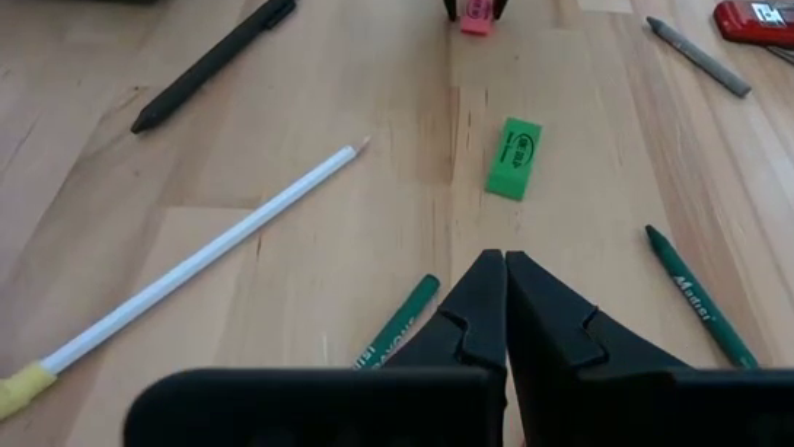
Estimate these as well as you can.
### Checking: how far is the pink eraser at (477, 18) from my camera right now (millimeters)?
321

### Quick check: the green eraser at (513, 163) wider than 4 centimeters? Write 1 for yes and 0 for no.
0

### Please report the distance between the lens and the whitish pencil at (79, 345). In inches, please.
6.9

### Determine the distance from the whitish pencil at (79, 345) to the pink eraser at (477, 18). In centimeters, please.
27.4

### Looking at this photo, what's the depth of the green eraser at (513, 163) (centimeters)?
24.5

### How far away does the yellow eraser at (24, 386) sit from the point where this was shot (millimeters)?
169

